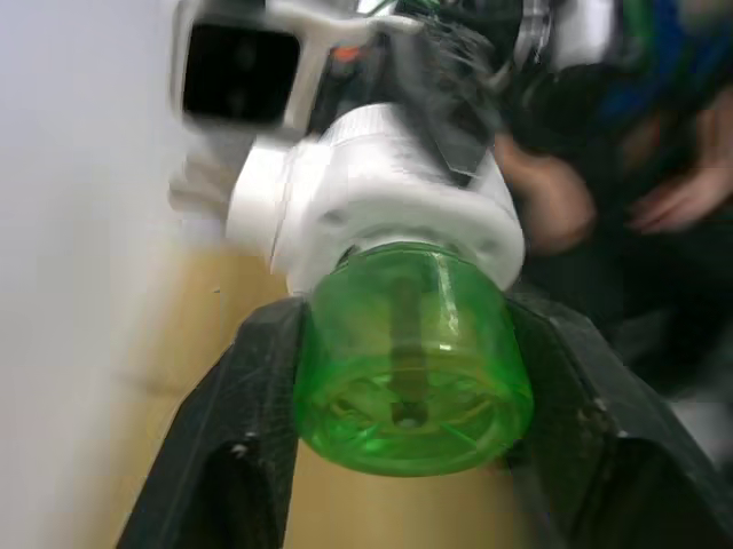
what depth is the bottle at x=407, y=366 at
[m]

Approx. 0.074 meters

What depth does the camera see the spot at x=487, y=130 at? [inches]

Approx. 4.6 inches

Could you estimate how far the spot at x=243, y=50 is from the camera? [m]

Approx. 0.159 meters

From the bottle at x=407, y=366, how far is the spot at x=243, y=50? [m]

Approx. 0.137 meters

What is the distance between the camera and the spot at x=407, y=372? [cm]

Approx. 7.5 centimeters

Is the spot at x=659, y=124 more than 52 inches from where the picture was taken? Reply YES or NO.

NO

